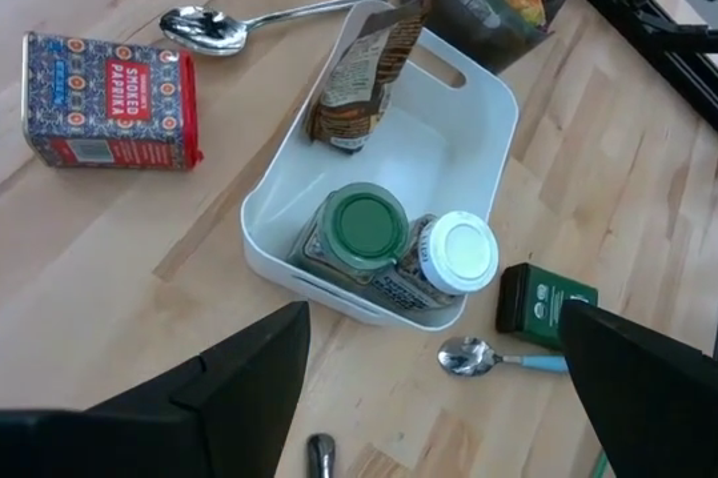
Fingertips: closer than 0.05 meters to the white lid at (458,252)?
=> No
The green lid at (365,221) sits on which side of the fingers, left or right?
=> Left
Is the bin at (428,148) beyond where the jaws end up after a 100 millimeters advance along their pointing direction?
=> Yes
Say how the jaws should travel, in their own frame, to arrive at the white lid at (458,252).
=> 2.2 centimeters right, then 2.7 centimeters down, then 11.6 centimeters forward
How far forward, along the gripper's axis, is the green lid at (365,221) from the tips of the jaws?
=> Roughly 10.4 centimeters
